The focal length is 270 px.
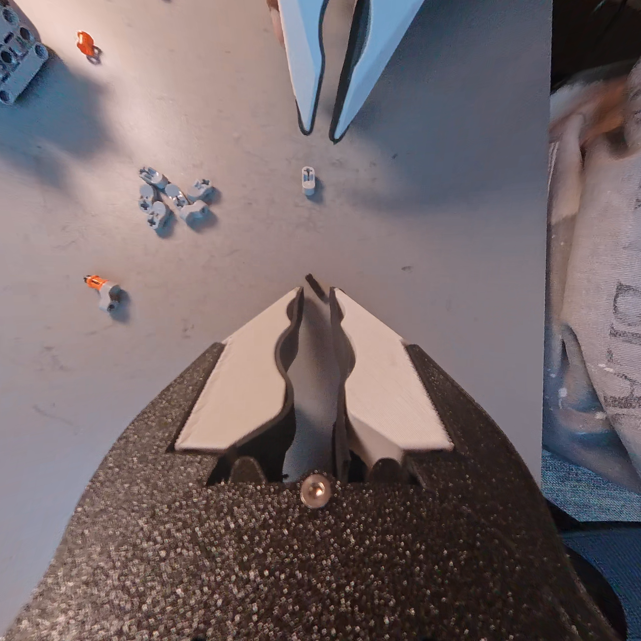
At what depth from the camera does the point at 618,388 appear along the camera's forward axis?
0.143 metres

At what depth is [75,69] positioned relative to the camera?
160mm

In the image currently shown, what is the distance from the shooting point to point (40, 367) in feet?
0.469

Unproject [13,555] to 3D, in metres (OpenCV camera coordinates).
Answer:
(-0.152, 0.117, 0.133)

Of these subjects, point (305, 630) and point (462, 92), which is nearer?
point (305, 630)

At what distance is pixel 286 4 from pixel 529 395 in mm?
229

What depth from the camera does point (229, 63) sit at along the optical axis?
0.168 metres

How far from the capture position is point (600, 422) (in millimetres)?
174

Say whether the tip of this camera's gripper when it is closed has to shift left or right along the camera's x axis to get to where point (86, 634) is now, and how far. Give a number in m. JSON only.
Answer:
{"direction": "left", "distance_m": 0.032}

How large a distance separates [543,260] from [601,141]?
0.085 metres

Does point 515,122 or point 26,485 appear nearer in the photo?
point 26,485

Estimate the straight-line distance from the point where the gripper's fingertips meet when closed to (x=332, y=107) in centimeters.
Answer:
12.2

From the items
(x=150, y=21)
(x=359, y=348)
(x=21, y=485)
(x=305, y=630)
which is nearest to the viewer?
(x=305, y=630)

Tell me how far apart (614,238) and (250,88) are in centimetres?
22.7

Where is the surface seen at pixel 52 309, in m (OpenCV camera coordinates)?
(-0.146, -0.006, 0.146)

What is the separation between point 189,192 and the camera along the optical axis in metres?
0.152

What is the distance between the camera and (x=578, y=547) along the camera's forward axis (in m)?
0.240

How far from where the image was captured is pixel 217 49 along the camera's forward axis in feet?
0.551

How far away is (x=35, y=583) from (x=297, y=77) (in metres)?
0.276

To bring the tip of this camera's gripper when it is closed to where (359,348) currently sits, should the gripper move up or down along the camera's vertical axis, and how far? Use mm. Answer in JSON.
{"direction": "down", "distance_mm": 24}

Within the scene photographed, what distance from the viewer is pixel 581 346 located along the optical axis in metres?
0.153

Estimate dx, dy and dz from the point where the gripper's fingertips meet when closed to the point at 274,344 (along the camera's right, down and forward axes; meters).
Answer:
(-0.016, 0.023, -0.057)

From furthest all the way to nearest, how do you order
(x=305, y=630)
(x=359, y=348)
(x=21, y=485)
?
(x=21, y=485)
(x=359, y=348)
(x=305, y=630)

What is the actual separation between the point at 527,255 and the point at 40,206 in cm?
29.0

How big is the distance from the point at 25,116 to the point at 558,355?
35.1cm

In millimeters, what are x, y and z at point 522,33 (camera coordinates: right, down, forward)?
(139, -198, 186)
